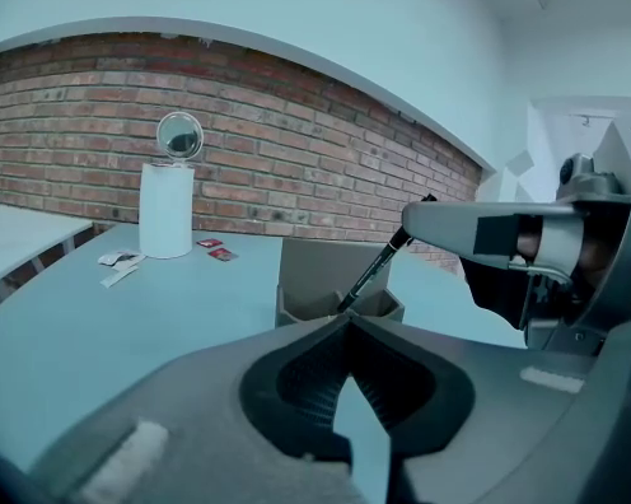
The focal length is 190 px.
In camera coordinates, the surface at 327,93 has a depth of 592 mm.
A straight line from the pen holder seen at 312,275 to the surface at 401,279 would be 408 mm long.
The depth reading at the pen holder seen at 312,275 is 239 mm.
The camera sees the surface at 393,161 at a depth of 791 mm.
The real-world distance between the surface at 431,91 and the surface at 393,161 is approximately 385 mm.
